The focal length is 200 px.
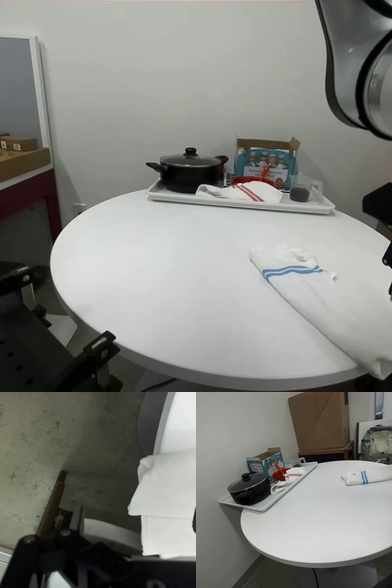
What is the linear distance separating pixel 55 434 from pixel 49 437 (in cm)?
3.2

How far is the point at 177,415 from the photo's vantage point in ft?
0.817

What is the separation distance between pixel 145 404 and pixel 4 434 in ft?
2.207

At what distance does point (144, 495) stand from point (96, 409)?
2.472 ft

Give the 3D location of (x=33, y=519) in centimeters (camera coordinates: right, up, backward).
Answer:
(-37.5, -17.0, -116.3)

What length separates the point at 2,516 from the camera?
3.774 feet

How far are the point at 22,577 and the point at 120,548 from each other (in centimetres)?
66.4

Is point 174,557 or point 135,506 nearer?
point 135,506

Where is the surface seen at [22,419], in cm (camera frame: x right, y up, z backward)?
(-35.3, 32.8, -93.9)

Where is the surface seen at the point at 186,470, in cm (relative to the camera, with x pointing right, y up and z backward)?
(12.4, 2.7, -27.7)

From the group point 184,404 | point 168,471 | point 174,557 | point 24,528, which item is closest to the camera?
point 184,404

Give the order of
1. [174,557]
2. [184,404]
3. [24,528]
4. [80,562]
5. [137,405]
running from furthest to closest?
[24,528] > [137,405] > [174,557] > [184,404] > [80,562]

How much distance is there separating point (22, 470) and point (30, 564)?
1024 millimetres

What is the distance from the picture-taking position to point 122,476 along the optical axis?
3.494 feet

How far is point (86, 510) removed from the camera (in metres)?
1.147

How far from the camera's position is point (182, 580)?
8.5 centimetres

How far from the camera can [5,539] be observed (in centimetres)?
122.2

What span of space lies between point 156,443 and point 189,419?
49 mm

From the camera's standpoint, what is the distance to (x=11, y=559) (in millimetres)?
96

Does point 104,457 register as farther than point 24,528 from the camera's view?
No

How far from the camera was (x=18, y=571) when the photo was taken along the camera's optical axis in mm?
87

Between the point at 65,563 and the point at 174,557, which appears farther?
the point at 174,557

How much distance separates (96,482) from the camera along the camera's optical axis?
3.527 feet
